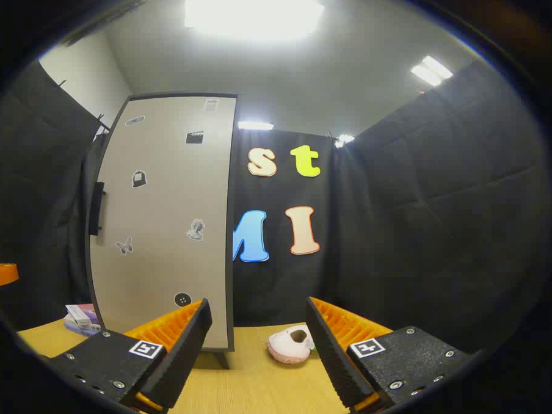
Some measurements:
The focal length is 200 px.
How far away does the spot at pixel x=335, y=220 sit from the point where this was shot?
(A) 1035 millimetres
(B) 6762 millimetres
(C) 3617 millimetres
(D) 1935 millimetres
A
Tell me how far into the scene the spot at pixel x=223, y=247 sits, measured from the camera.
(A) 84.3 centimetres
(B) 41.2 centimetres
B
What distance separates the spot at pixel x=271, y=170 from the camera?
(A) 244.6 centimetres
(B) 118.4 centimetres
B
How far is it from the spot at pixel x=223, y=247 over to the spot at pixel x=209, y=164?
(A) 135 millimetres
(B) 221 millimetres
B
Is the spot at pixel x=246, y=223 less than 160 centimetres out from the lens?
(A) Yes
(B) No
A
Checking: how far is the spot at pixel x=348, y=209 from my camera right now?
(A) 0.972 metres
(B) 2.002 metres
A
